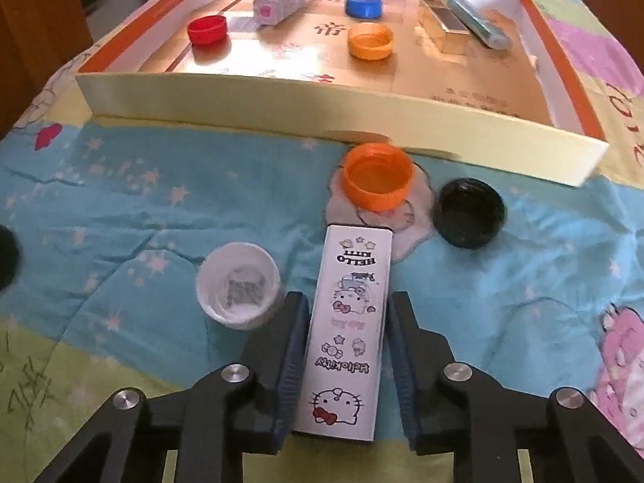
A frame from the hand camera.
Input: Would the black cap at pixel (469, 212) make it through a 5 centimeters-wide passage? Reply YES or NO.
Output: YES
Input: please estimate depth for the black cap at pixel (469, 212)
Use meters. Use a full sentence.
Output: The distance from the camera to the black cap at pixel (469, 212) is 0.148 meters.
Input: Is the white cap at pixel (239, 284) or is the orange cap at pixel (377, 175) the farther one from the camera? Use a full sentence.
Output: Seen from the camera, of the white cap at pixel (239, 284) and the orange cap at pixel (377, 175) the further one is the orange cap.
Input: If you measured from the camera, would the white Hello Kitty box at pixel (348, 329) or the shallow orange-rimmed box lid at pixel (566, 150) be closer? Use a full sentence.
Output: Between the shallow orange-rimmed box lid at pixel (566, 150) and the white Hello Kitty box at pixel (348, 329), the nearer to the camera turns out to be the white Hello Kitty box.
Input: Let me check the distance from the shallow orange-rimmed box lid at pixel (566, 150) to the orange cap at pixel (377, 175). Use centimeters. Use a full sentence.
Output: Going straight from the shallow orange-rimmed box lid at pixel (566, 150) to the orange cap at pixel (377, 175) covers 9.3 centimeters.
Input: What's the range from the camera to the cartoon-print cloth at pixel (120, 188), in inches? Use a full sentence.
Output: Measured from the camera, the cartoon-print cloth at pixel (120, 188) is 6.1 inches away.
